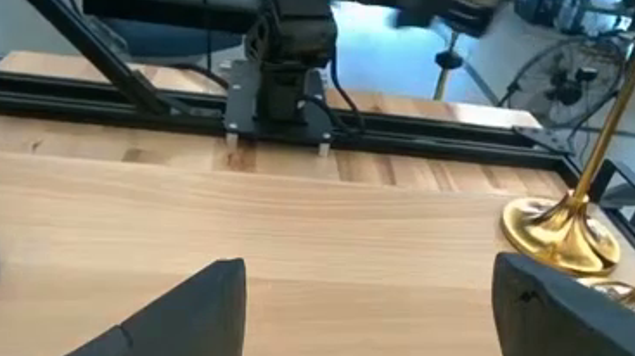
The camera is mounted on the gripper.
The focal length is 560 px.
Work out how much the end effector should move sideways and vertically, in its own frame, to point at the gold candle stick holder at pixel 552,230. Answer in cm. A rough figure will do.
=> right by 12 cm, then down by 8 cm
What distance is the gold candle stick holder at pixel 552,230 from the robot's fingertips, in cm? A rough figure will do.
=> 24 cm
